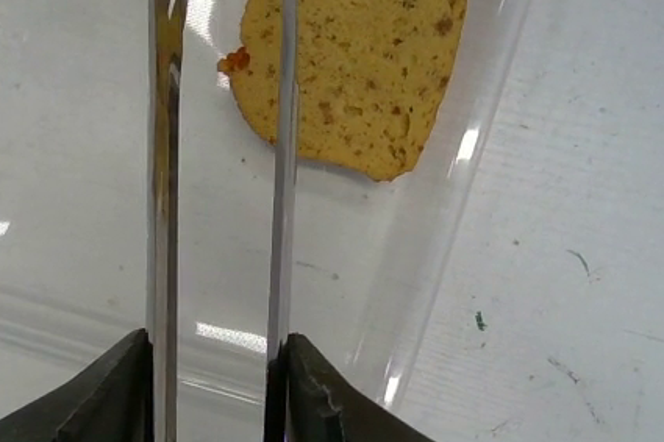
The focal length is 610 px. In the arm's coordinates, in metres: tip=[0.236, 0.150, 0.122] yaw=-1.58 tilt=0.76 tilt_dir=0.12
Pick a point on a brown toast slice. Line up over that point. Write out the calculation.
Brown toast slice: at (367, 28)
Going straight down, the gripper lands at: (259, 285)
Error right in the picture ~ 0.039 m
Error up in the picture ~ 0.094 m
Picture right, in the arm's axes = (cos(yaw), sin(yaw)) = (cos(-1.58), sin(-1.58)) = (-0.009, -1.000)
Picture up, in the arm's axes = (-sin(yaw), cos(yaw)) = (1.000, -0.009)
Move = error right * picture right + error up * picture up = 0.039 * (-0.009, -1.000) + 0.094 * (1.000, -0.009) = (0.094, -0.040) m
Target = tip + move = (0.236, 0.150) + (0.094, -0.040) = (0.330, 0.110) m
Length of the move = sqrt(0.094**2 + (-0.040)**2) = 0.102 m
Lined up already (within 0.02 m)? 0.102 >= 0.02, so no
